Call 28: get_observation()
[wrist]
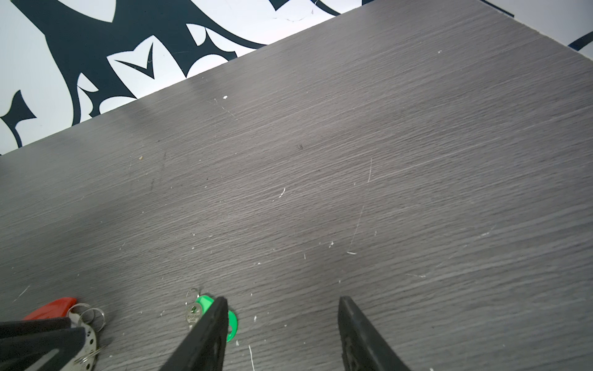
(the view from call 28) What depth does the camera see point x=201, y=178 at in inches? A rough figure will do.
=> Approx. 11 inches.
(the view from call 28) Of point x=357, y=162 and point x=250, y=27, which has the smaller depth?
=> Point x=357, y=162.
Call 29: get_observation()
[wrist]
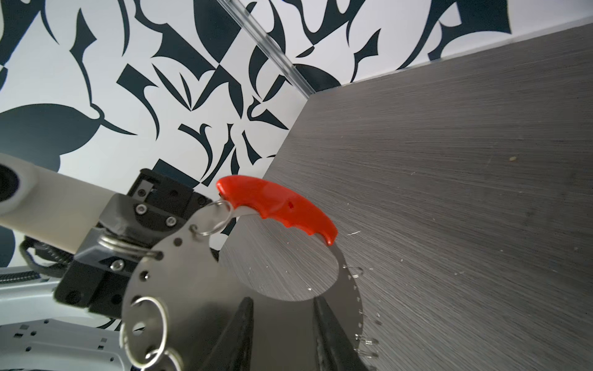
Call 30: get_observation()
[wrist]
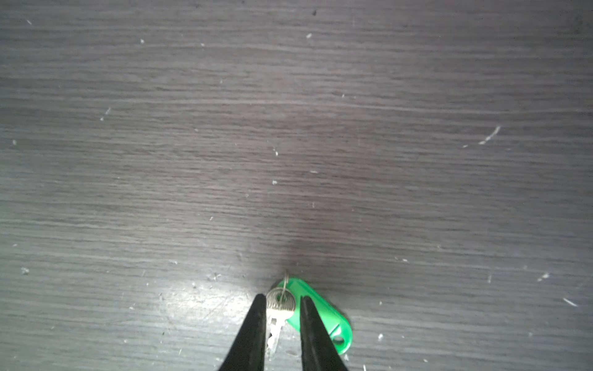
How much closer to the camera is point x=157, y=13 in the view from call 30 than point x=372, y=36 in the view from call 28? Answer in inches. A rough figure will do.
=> 9 inches.
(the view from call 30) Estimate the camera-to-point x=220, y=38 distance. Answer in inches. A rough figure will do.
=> Approx. 4 inches.
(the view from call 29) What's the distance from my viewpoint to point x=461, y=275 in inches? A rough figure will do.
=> Approx. 9 inches.
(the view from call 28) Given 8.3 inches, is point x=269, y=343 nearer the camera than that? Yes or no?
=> Yes.
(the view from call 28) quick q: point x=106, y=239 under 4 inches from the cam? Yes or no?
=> No.
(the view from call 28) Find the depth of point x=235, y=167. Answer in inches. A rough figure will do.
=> Approx. 10 inches.
